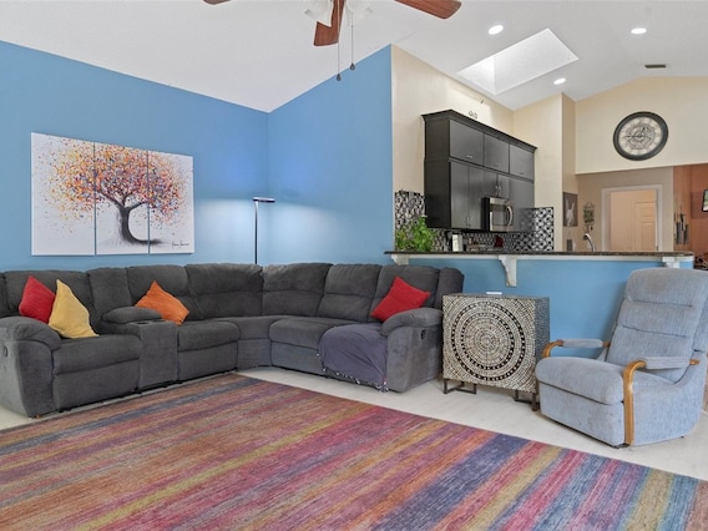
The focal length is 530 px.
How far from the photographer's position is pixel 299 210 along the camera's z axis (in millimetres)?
6220

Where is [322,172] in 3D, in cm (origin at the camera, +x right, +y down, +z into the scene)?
(-36, -104, 600)

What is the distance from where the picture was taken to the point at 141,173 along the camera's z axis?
200 inches

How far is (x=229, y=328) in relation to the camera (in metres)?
4.70

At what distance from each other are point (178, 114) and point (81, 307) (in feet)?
7.68

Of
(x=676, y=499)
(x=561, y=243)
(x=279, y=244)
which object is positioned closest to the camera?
(x=676, y=499)

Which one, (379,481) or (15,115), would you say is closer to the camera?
(379,481)

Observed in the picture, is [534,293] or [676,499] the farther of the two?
[534,293]

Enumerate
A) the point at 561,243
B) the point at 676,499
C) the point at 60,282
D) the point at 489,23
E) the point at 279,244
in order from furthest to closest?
the point at 561,243, the point at 279,244, the point at 489,23, the point at 60,282, the point at 676,499

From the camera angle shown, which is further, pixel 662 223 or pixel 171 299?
pixel 662 223

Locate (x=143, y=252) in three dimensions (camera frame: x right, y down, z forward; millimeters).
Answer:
(-2033, -127, 5148)

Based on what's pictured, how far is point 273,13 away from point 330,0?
1429 mm

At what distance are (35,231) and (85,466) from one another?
94.8 inches

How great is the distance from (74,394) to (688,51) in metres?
6.96

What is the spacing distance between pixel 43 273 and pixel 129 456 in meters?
1.99

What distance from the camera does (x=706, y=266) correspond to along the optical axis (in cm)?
779

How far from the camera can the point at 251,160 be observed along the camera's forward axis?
626 centimetres

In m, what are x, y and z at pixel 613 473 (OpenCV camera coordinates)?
(1.27, 1.02, 2.64)

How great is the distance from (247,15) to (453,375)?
3344mm

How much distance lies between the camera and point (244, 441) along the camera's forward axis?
10.2 feet

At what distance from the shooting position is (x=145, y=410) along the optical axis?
371 centimetres

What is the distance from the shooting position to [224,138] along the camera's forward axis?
5.93 m

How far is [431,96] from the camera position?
6.00 meters
